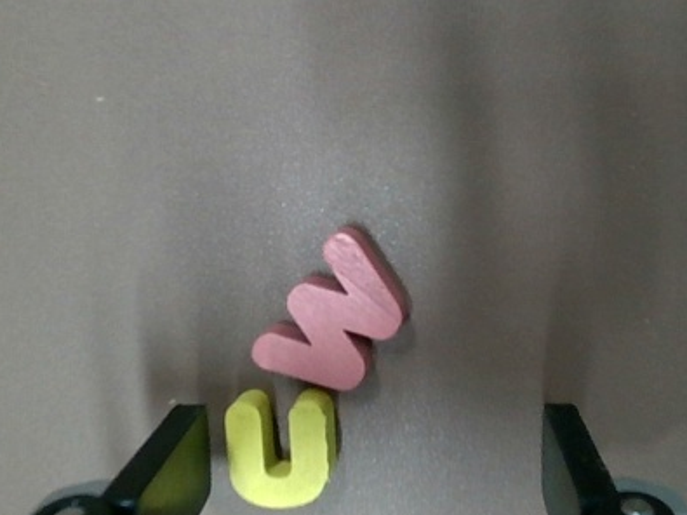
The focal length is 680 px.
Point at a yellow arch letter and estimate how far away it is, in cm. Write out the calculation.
Location: (270, 482)
Opposite edges: (229, 450), (335, 447)
Size in pixels = sqrt((335 - 229)^2 + (450 - 447)^2) = 106 px
True size: about 2.4 cm
Depth = focal length * true size / size in pixels = 680 * 2.4 / 106 = 15.4 cm
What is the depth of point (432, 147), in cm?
15.0
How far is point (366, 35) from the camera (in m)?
0.151
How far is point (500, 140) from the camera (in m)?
0.149
